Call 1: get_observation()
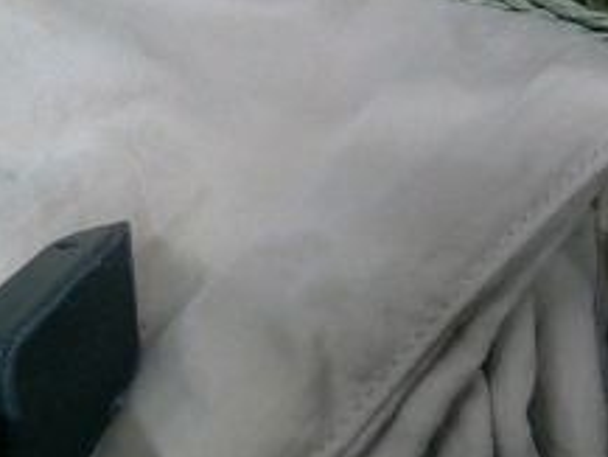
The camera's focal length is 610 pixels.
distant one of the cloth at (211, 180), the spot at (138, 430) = the cloth at (211, 180)
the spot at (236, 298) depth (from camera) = 7.8 cm
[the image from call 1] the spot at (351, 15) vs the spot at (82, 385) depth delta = 3.1 cm
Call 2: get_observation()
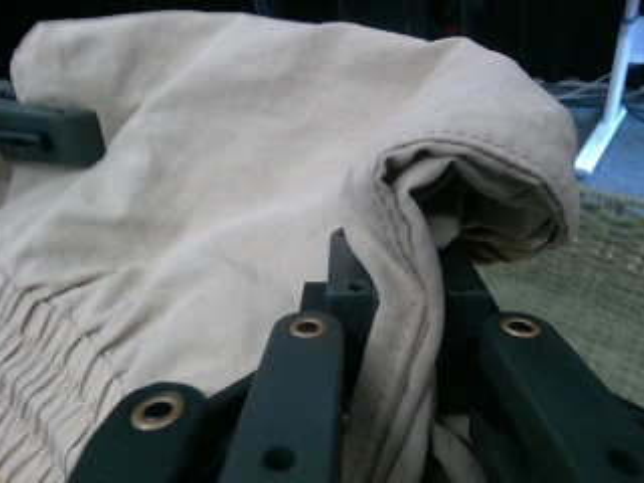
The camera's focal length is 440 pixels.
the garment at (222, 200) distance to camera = 16.9 cm
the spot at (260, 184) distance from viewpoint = 16.6 cm
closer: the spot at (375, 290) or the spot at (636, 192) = the spot at (375, 290)
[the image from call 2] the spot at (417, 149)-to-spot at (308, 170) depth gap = 8.3 cm
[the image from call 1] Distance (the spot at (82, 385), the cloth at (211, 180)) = 3.8 cm
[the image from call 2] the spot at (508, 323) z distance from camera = 7.2 cm
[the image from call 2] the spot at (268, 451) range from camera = 4.8 cm
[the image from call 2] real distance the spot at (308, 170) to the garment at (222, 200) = 3.6 cm
